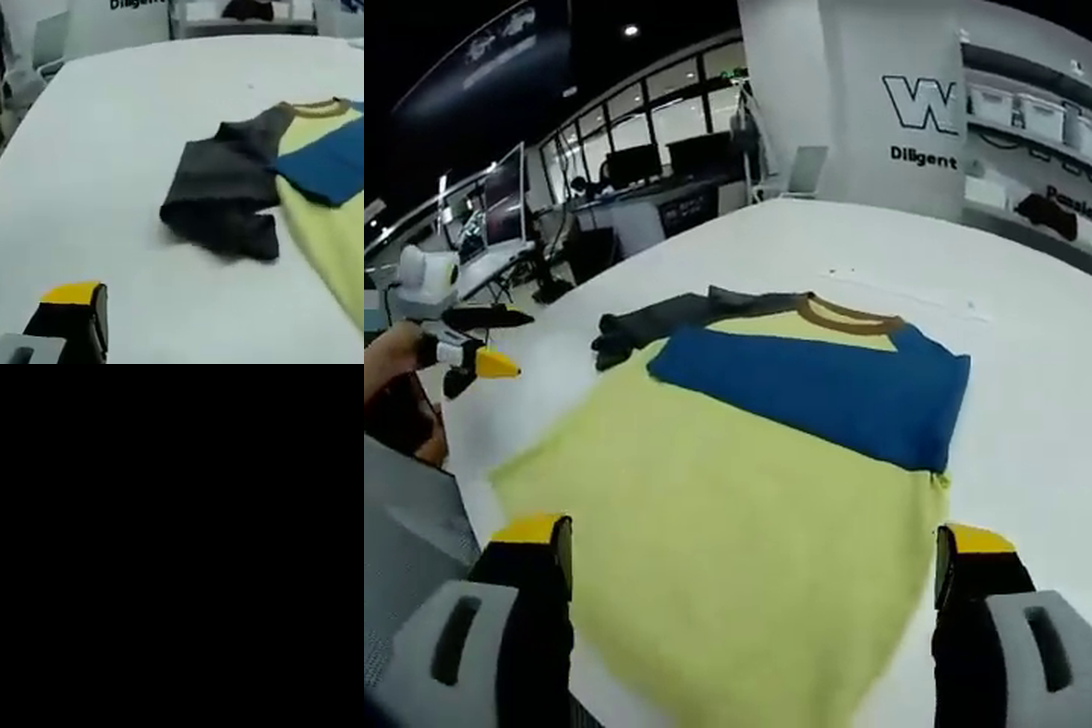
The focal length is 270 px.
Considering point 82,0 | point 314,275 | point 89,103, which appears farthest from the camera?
point 82,0

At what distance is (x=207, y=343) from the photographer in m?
0.157

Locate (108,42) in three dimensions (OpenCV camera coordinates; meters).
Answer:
(-0.778, -1.274, 2.228)

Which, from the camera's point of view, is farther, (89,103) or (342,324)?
(89,103)

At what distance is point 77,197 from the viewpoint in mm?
289

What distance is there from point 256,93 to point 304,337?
0.414m

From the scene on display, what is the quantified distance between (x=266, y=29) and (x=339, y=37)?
1.281 m

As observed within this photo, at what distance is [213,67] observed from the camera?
1.980ft

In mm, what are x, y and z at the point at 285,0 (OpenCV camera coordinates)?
(882, -1763, 1996)

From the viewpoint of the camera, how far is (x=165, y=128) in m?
0.382

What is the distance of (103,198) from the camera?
282 millimetres

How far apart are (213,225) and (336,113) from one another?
302mm

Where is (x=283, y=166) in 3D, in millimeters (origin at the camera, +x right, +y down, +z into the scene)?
(108, -17, 272)

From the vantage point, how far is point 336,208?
0.223 m

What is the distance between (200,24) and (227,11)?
1.160 feet

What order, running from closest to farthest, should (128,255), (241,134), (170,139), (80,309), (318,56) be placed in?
(80,309)
(128,255)
(241,134)
(170,139)
(318,56)

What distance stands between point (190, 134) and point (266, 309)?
25.2cm

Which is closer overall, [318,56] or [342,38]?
[318,56]

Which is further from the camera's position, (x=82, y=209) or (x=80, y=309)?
(x=82, y=209)

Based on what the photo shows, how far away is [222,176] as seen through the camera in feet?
0.883

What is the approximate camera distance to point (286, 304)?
0.168m

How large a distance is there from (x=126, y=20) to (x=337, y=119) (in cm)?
242.1

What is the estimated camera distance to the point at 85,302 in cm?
9.3
